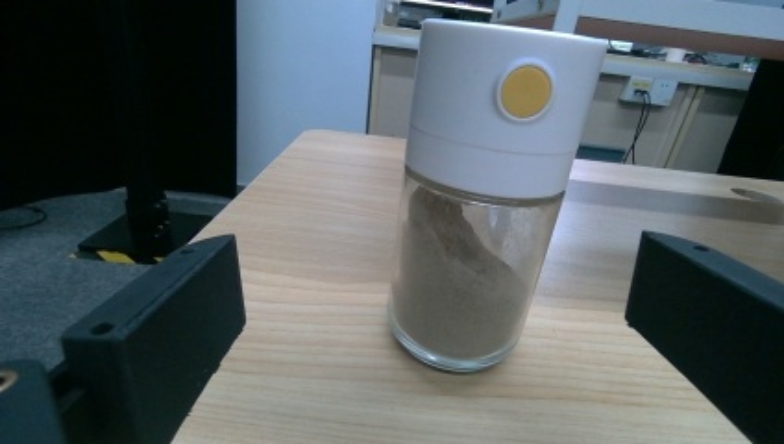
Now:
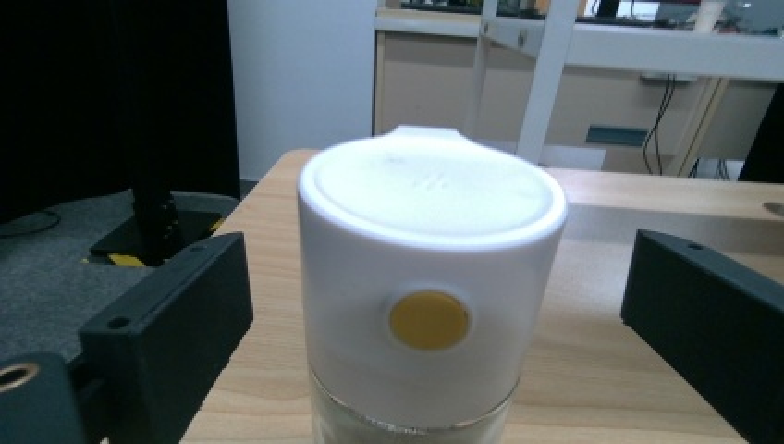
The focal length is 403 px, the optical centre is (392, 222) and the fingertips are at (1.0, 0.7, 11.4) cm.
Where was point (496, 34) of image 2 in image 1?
[510, 13]
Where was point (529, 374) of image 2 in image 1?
[545, 278]
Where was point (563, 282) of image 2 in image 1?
[567, 227]
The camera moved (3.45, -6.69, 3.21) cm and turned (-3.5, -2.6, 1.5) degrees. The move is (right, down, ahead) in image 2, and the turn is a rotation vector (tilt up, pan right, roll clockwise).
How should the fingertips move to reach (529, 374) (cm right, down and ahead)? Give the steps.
Match in image 1: (545, 278)
Lens distortion: small
Without the rotation = (545, 278) rotated by (3.5, 2.6, -1.5) degrees = (566, 250)
Disparity in y = 250 − 374 = -124 px
Pixels from centre = 250 − 222 = 28 px
Depth = (focal length × move down − pixels from centre × move ahead) ÷ disparity = (403 × (-6.69) − 28 × 3.21) ÷ (-124) = (-2696.07 − 89.88) ÷ (-124) = -2785.95 ÷ (-124) = 22.5 cm
Right of the camera = (x − centre x) × depth ÷ focal length = (529 − 392) × 22.5 ÷ 403 = 7.6 cm
Down from the camera = (y − centre y) × depth ÷ focal length = (374 − 222) × 22.5 ÷ 403 = 8.5 cm
Offset = (right, down, depth) − fingertips = (7.6, 8.5, 22.5) − (1.0, 0.7, 11.4) = (6.6, 7.8, 11.1) cm
If I closed now, would that point be between the fingertips? no
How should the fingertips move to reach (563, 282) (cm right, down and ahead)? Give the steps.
Match in image 1: (567, 227)
Lens distortion: small
Without the rotation = (567, 227) rotated by (3.5, 2.6, -1.5) degrees = (589, 197)
Disparity in y = 197 − 282 = -85 px
Pixels from centre = 197 − 222 = -25 px
Depth = (focal length × move down − pixels from centre × move ahead) ÷ disparity = (403 × (-6.69) − (-25) × 3.21) ÷ (-85) = (-2696.07 − (-80.25)) ÷ (-85) = -2615.82 ÷ (-85) = 30.8 cm
Right of the camera = (x − centre x) × depth ÷ focal length = (563 − 392) × 30.8 ÷ 403 = 13.1 cm
Down from the camera = (y − centre y) × depth ÷ focal length = (282 − 222) × 30.8 ÷ 403 = 4.6 cm
Offset = (right, down, depth) − fingertips = (13.1, 4.6, 30.8) − (1.0, 0.7, 11.4) = (12.1, 3.9, 19.4) cm
If I closed now, would that point be between the fingertips? no
